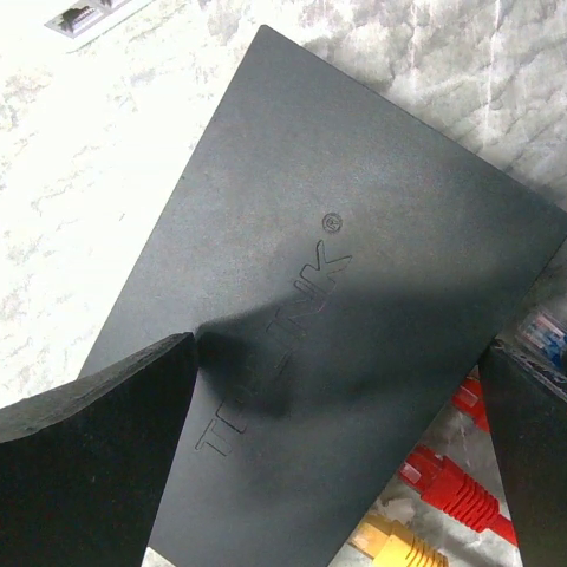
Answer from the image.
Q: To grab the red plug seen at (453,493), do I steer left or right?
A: Right.
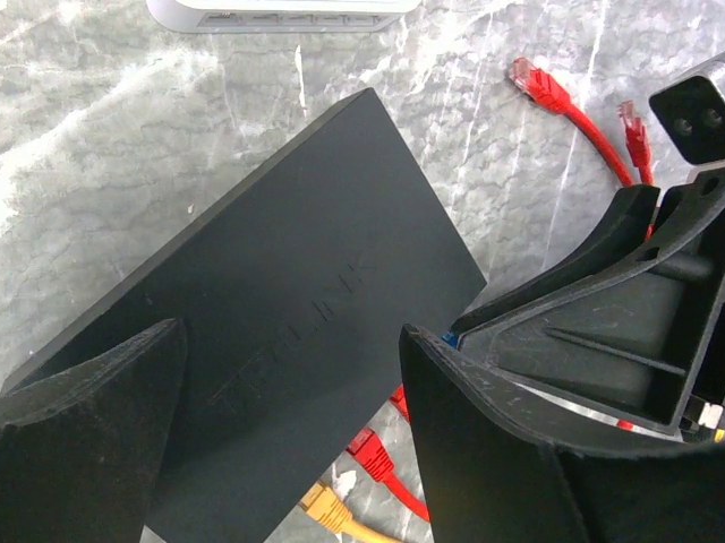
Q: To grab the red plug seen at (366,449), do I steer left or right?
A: Right.
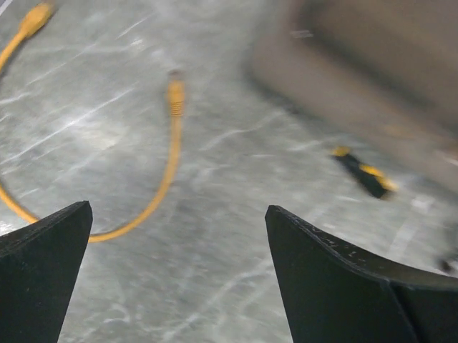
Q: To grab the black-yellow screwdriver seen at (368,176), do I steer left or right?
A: Right.
